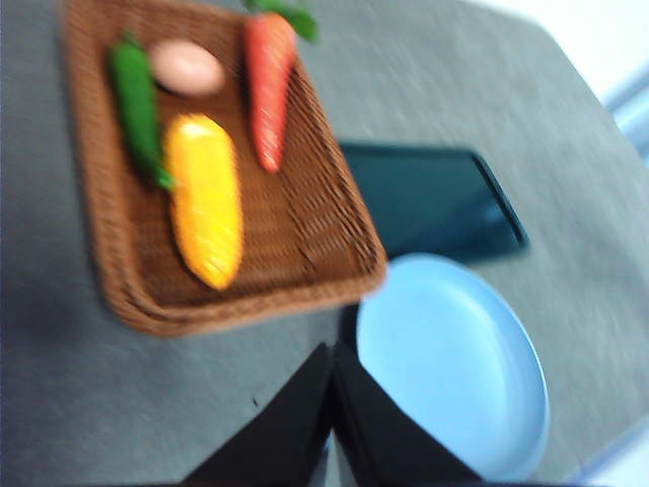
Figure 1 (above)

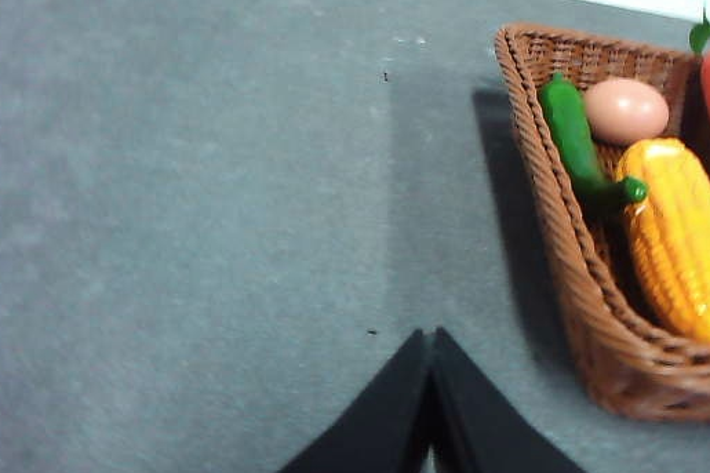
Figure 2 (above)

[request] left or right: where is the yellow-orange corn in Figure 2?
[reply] right
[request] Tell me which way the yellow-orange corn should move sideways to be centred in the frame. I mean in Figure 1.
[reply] right
